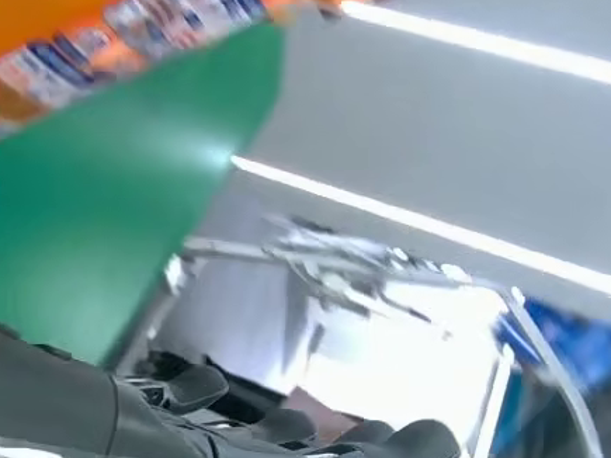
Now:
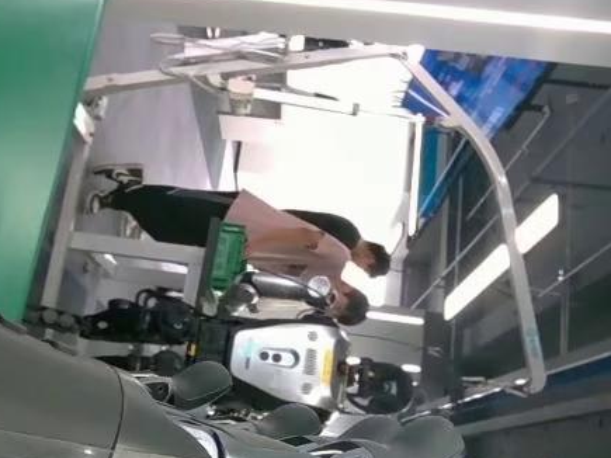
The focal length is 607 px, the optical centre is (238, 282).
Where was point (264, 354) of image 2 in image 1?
out of view
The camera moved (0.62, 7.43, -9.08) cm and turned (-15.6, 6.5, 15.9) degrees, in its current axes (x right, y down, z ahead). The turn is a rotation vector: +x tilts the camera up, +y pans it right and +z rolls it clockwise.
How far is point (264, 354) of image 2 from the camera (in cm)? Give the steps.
In image 1: out of view, so can't triangulate
Depth ~ 181.7 cm
